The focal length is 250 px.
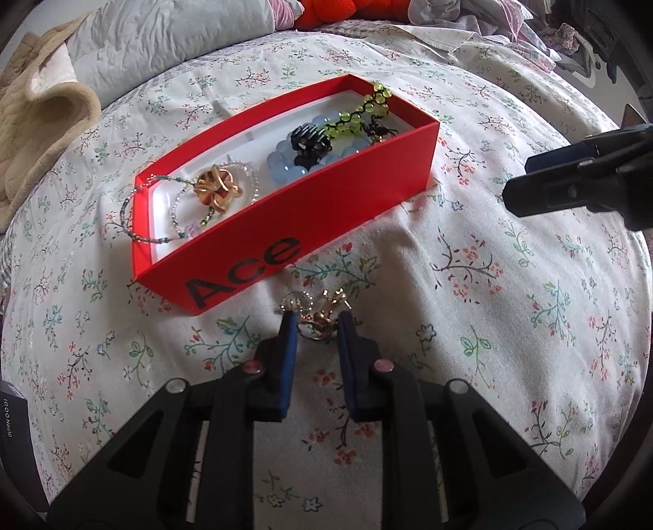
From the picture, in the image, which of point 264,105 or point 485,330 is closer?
point 485,330

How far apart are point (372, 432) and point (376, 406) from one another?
0.157ft

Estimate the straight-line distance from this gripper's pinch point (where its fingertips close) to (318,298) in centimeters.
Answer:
1.4

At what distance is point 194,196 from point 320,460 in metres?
0.167

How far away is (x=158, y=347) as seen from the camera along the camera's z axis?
12.8 cm

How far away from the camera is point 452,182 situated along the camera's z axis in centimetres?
16.7

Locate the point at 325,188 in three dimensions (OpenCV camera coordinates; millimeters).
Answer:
(4, -31, 112)

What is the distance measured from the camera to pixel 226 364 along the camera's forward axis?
12.2cm

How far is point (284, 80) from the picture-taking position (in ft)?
1.037

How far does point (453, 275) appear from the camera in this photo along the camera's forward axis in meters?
0.128

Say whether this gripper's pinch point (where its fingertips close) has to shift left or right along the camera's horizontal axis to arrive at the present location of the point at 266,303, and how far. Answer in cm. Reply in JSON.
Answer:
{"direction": "left", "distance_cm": 2.8}

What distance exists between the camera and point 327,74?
1.036 ft

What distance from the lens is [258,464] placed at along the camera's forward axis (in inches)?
3.58

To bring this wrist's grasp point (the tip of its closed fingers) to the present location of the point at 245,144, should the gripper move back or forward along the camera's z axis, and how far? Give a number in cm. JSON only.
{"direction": "forward", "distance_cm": 2.6}

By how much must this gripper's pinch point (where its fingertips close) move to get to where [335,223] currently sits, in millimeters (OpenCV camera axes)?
(11, -53, 8)

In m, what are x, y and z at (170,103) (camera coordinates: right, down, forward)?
(-0.223, -0.236, 0.285)

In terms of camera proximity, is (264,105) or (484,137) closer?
(264,105)

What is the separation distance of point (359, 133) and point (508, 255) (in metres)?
0.123

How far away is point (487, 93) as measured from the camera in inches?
9.62

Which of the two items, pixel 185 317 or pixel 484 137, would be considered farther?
pixel 484 137

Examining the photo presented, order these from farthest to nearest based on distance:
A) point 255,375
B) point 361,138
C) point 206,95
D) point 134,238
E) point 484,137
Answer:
1. point 206,95
2. point 484,137
3. point 361,138
4. point 134,238
5. point 255,375

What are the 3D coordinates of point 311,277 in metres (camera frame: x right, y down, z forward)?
(-0.003, 0.012, 0.141)

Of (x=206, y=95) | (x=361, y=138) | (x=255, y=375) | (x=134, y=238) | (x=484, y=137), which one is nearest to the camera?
(x=255, y=375)

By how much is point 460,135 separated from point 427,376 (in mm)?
222

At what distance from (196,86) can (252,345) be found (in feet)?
1.298

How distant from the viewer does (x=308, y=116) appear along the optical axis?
0.155 m

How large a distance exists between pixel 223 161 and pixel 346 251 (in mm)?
102
